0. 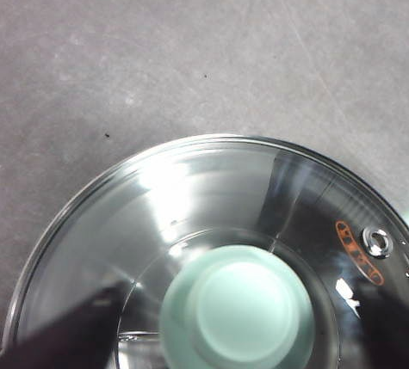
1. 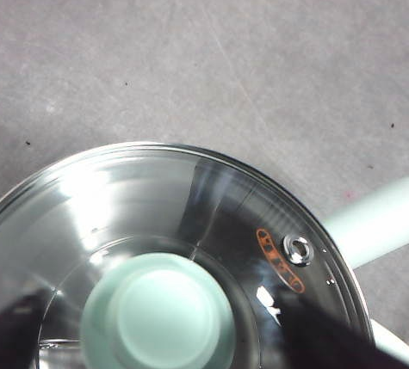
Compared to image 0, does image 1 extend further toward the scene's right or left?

right

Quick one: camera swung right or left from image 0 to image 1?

right

